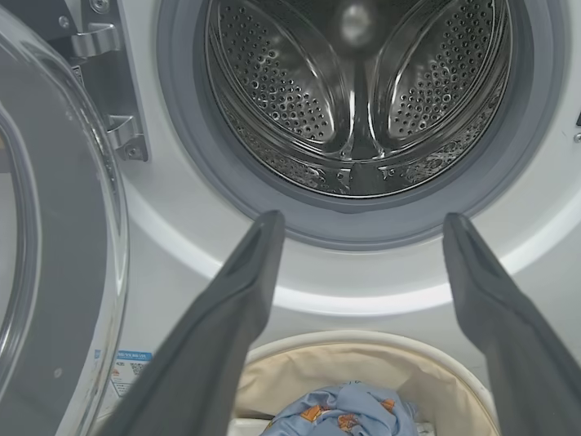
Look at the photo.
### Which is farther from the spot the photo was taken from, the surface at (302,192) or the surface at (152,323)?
surface at (152,323)

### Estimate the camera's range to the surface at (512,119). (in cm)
32.0

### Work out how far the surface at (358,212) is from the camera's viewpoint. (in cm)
43.0

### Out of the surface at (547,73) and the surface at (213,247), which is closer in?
surface at (547,73)

